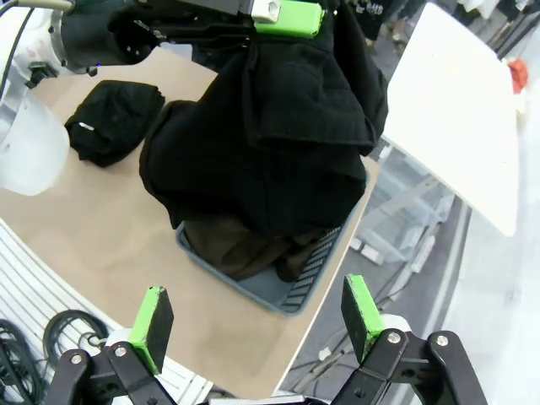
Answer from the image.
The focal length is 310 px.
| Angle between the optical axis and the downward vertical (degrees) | 24 deg |
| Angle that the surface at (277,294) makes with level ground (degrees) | 4 deg |
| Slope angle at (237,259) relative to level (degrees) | 37 deg |
